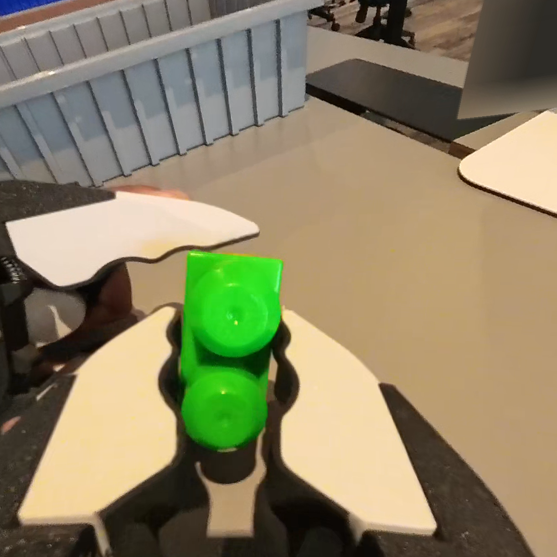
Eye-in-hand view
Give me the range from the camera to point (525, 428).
Approx. 175 millimeters
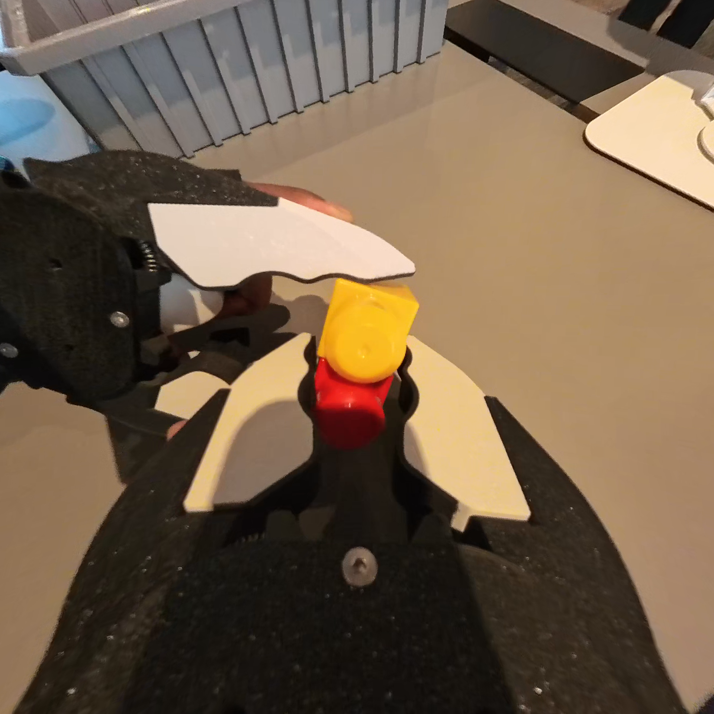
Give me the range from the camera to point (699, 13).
Approx. 837 millimeters
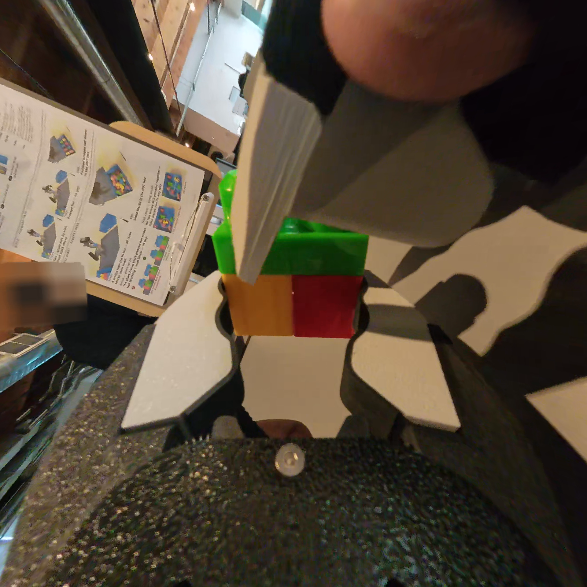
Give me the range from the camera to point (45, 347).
Approx. 3712 millimeters
